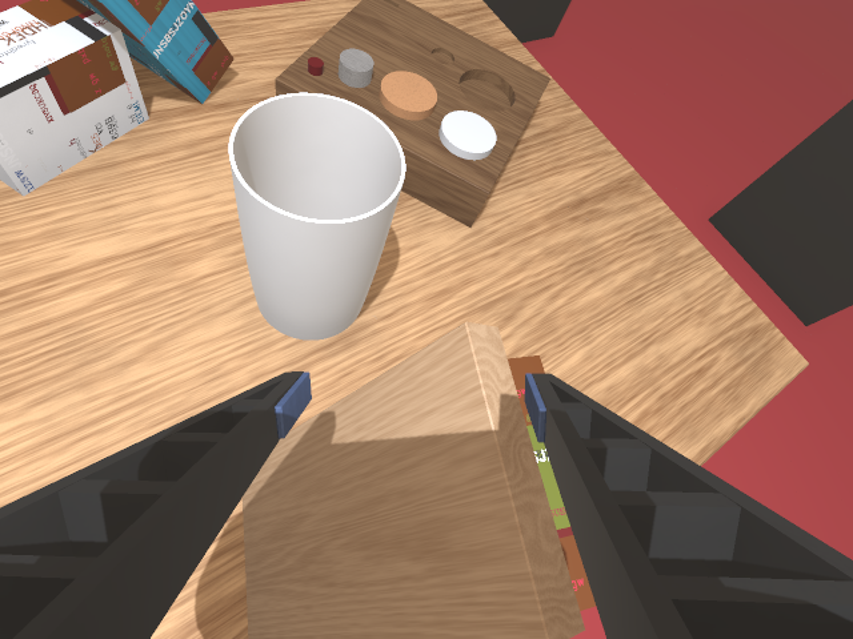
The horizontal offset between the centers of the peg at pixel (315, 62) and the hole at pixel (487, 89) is 6 inches.
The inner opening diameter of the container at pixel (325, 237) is 3 inches.
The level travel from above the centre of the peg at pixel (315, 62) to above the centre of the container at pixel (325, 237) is 7 inches.
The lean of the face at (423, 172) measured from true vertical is 0 deg.
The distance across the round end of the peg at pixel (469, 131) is 2 inches.
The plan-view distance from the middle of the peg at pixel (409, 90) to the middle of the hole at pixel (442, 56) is 3 inches.
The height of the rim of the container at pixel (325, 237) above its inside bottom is 5 inches.
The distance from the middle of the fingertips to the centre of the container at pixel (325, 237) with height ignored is 5 inches.
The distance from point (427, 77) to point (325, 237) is 10 inches.
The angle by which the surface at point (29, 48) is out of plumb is 90 deg.
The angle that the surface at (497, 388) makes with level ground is 26 deg.
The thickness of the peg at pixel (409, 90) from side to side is 2 inches.
